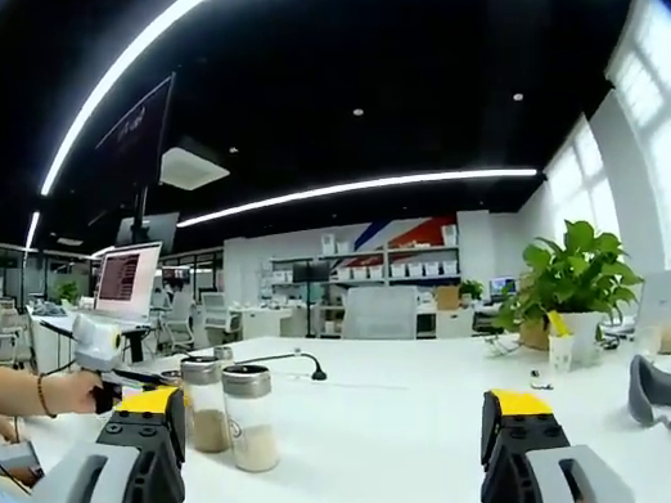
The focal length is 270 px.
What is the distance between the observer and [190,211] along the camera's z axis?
4782 mm

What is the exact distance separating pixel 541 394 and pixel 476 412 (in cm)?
15.0

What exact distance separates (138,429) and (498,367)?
0.730 meters

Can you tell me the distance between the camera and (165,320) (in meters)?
2.627

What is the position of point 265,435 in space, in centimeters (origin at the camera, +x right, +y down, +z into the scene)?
(-7.7, 19.7, 23.7)

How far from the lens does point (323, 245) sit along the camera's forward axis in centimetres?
570.0

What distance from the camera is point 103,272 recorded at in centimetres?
71.9

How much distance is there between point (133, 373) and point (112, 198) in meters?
0.656

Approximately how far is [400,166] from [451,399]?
3.823 metres

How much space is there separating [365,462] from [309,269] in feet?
12.982

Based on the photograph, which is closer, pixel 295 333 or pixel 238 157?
pixel 238 157

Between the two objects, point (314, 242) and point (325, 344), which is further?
point (314, 242)

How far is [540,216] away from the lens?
11.779 feet

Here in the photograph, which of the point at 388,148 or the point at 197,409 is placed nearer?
the point at 197,409

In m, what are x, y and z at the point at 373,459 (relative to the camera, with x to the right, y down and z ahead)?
(0.046, 0.248, 0.252)

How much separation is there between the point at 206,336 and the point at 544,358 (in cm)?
408.9

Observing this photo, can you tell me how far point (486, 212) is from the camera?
16.010 ft

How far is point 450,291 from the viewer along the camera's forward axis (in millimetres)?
2784

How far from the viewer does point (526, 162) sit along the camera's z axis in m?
3.272

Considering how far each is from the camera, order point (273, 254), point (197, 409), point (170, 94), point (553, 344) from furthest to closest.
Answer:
point (273, 254) → point (170, 94) → point (553, 344) → point (197, 409)

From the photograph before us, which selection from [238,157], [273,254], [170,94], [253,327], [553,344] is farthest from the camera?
[273,254]

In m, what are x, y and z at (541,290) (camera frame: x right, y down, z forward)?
(0.534, 0.088, 0.548)

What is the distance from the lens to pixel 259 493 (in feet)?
0.596
